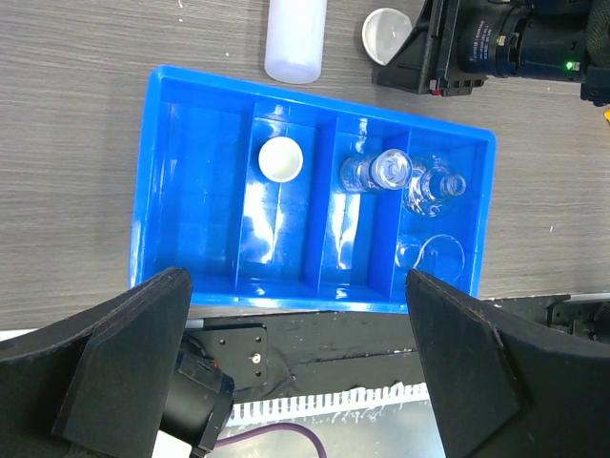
Straight-line from the fingertips, is the white squeeze bottle further than 40 cm away? True or false? false
Compared with the white squeeze bottle, is the blue tray at (299, 243) down or up in the picture? down
